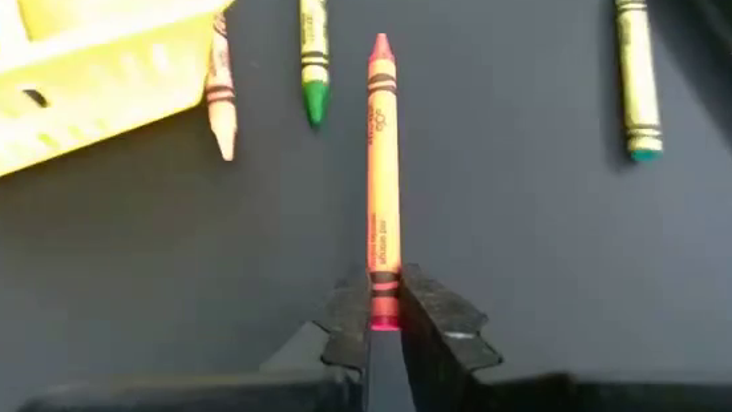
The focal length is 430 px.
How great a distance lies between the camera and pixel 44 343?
0.11 m

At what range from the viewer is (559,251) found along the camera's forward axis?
0.16 meters

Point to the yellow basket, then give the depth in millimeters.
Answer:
(65,60), 88 millimeters

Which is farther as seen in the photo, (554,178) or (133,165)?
(554,178)

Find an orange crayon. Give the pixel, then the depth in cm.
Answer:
[381,180], 11.8 cm

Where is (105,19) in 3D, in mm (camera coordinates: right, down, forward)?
(-91, -65, 147)

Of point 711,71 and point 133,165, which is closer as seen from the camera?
point 133,165

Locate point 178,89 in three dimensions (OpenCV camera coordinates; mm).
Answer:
(-54, -33, 121)

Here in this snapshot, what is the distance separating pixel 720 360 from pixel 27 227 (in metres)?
0.23

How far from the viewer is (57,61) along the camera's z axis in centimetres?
8.7

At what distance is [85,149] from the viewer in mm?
131

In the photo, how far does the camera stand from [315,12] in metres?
0.16

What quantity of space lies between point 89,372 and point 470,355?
105mm

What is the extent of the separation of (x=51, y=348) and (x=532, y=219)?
0.16 m

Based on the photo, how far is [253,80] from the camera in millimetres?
152

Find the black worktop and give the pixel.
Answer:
(557, 246)

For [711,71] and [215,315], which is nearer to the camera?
[215,315]

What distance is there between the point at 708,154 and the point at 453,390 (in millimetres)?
180

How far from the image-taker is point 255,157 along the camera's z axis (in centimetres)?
14.3

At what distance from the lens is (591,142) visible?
17.4cm
